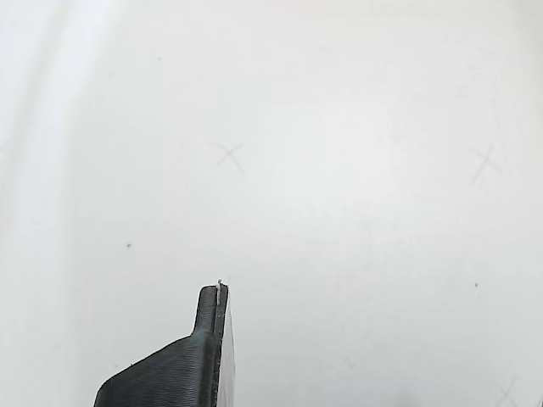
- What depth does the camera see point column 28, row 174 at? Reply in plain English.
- Its depth is about 0.219 m.
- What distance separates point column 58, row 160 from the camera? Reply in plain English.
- It's roughly 0.222 m from the lens.
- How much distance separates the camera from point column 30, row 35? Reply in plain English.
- Depth: 0.244 m.
